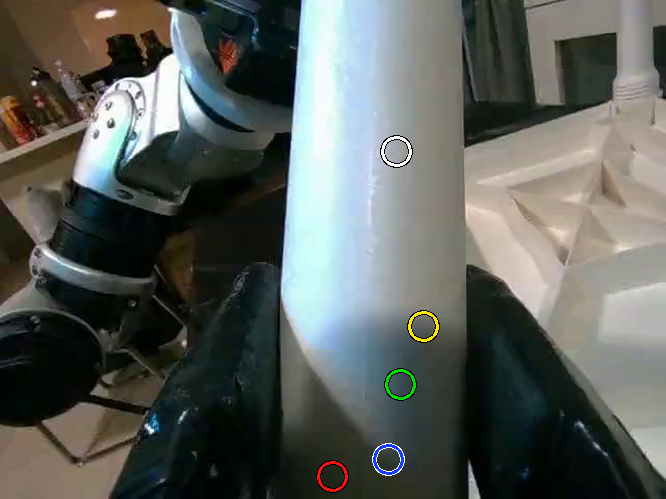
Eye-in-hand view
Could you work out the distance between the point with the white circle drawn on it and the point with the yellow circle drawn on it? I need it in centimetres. Estimated: 3.3 centimetres.
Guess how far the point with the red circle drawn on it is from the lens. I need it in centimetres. The depth is 7.2 centimetres.
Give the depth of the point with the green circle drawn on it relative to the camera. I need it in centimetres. Approximately 7.3 centimetres.
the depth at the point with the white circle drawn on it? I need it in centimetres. 7.9 centimetres, roughly.
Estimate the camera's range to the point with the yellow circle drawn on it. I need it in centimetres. Close to 7.6 centimetres.
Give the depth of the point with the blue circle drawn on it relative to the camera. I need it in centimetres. The point with the blue circle drawn on it sits about 7.2 centimetres away.
